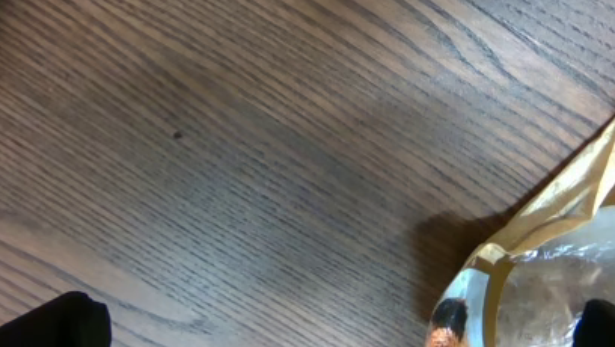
Q: Give me the depth of the point at column 483, row 144. Report lengths in cm.
A: approx. 18.1 cm
Q: Give me the depth of the point at column 424, row 33. Report lengths in cm.
A: approx. 17.3 cm
Q: Give me the depth of the point at column 21, row 340. Report lengths in cm.
A: approx. 7.8 cm
Q: Give me the depth of the point at column 229, row 322. Report lengths in cm.
A: approx. 21.6 cm
